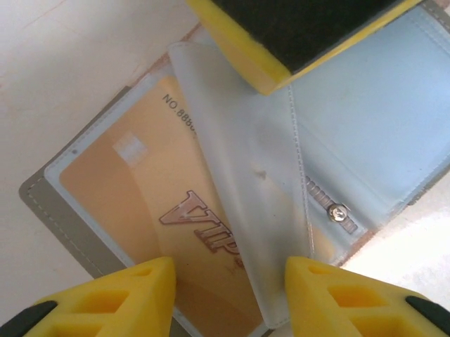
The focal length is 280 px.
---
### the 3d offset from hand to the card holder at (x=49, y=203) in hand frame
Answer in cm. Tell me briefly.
The card holder at (x=49, y=203) is 7.4 centimetres left, 1.0 centimetres up and 2.5 centimetres forward.

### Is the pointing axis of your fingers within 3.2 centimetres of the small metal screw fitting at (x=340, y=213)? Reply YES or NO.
NO

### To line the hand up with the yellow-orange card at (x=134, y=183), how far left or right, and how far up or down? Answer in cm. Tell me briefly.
Jog 3.7 centimetres left and 2.0 centimetres up.

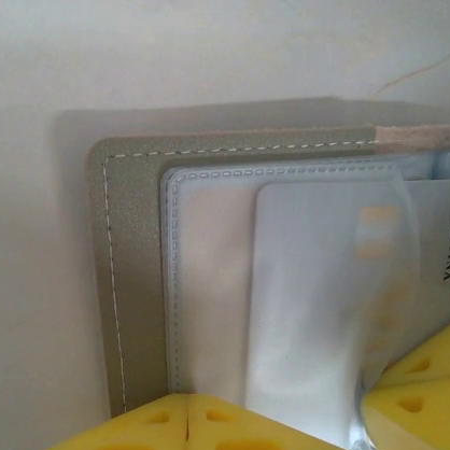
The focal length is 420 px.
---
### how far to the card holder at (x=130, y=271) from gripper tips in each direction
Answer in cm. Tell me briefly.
That's 1.1 centimetres left, 3.4 centimetres up and 0.3 centimetres forward.

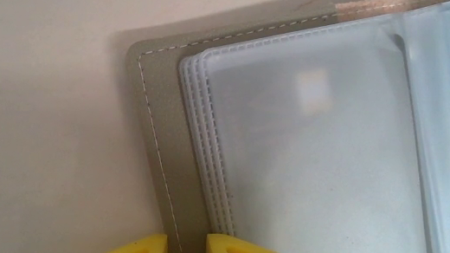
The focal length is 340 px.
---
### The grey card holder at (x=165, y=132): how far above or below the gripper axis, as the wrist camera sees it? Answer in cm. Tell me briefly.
3.1 centimetres up relative to the gripper axis.

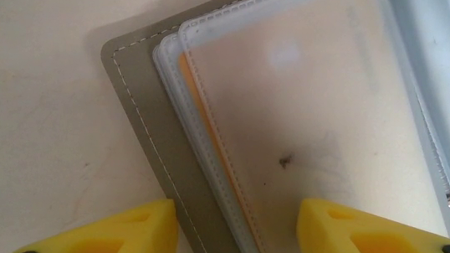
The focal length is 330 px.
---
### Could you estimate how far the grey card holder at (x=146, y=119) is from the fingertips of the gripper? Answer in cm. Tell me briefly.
3.9 centimetres, roughly.

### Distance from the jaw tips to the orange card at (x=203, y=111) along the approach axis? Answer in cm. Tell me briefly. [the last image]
Around 1.5 centimetres to go.

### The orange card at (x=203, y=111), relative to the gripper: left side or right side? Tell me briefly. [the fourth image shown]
Left for the orange card at (x=203, y=111).

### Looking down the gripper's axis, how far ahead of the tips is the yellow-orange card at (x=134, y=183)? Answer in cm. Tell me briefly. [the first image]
Close to 2.4 centimetres.

